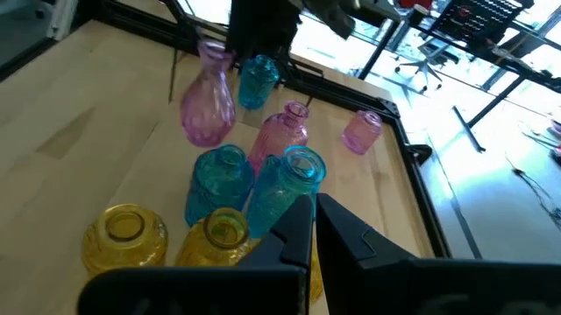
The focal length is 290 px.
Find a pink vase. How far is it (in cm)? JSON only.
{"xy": [207, 103], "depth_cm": 28.9}
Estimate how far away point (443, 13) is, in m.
2.024
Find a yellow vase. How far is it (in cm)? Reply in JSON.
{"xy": [125, 237], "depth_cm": 20.4}
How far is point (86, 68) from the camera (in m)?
0.488
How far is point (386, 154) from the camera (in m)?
0.649
